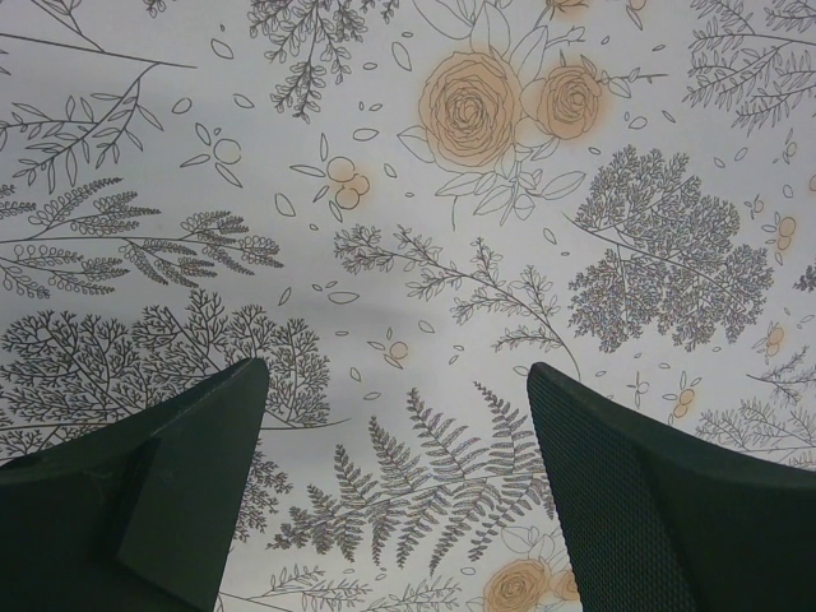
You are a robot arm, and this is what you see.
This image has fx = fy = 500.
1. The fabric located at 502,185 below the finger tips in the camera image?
no
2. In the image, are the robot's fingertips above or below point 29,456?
above
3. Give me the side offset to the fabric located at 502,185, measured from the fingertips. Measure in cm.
right 4.1 cm
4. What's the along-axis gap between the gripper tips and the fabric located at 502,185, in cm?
7.6 cm
